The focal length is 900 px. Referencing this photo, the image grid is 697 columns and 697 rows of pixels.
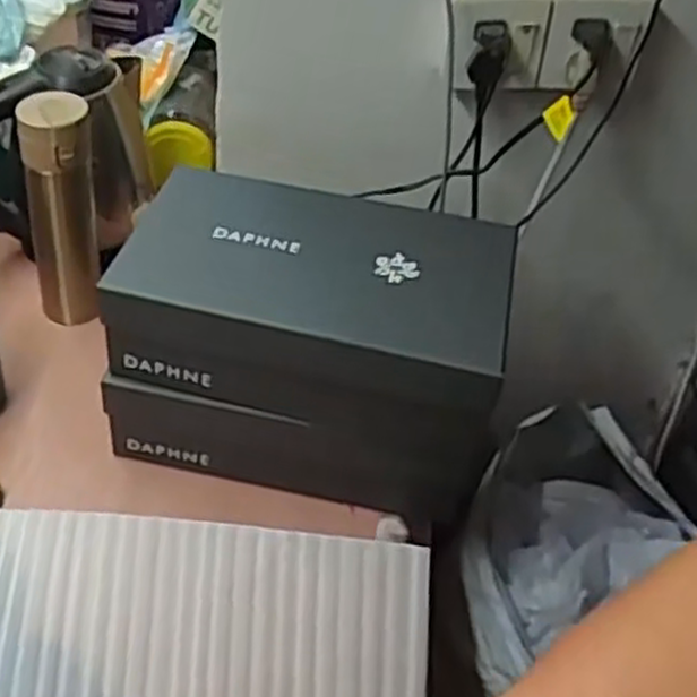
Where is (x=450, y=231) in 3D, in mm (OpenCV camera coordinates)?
(79, -96, 739)

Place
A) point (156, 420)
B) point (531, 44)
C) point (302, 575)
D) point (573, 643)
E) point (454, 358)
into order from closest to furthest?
point (573, 643)
point (302, 575)
point (454, 358)
point (156, 420)
point (531, 44)

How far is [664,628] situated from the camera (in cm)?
40.3

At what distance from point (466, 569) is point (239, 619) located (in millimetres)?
397

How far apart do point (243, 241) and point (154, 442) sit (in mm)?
194

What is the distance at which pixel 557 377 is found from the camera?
113.9 cm

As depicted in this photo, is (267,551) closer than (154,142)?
Yes

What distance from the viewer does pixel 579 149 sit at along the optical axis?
0.906 m

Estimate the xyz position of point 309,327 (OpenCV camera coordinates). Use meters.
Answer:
(-0.030, -0.016, 0.650)

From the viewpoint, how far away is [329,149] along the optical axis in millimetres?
994

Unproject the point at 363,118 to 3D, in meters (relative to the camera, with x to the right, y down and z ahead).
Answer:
(0.014, -0.238, 0.925)

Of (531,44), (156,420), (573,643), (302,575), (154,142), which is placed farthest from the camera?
(154,142)

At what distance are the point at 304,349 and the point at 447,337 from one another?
0.100 m

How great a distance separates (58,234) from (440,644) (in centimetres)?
51.2

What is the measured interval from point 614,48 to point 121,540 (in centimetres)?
60.6

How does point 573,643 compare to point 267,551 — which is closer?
point 573,643

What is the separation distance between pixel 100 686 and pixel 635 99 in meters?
0.728

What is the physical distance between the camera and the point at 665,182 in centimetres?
101.2

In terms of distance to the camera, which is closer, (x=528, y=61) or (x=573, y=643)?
(x=573, y=643)

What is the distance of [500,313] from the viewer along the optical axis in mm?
669

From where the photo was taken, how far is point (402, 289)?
2.279 ft

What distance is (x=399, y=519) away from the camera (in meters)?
0.777

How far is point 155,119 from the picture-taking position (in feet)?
3.286
